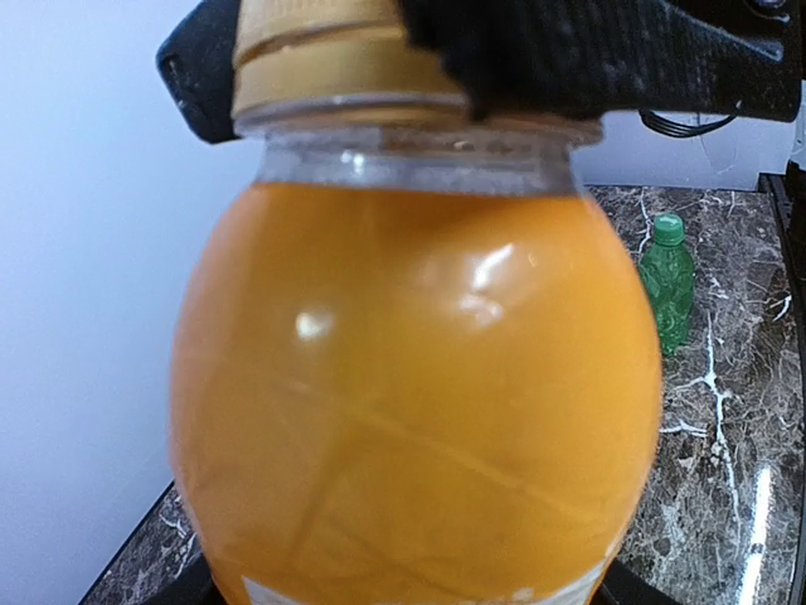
> Nudge the orange bottle near (416, 393) a little rightward in the picture: are the green cap near (670, 232) and the orange bottle near (416, 393) then closer together or further apart?
closer together
> If the green cap near (670, 232) were slid sideways to the farther side edge of the photo, which edge would it reach, right or left?
left
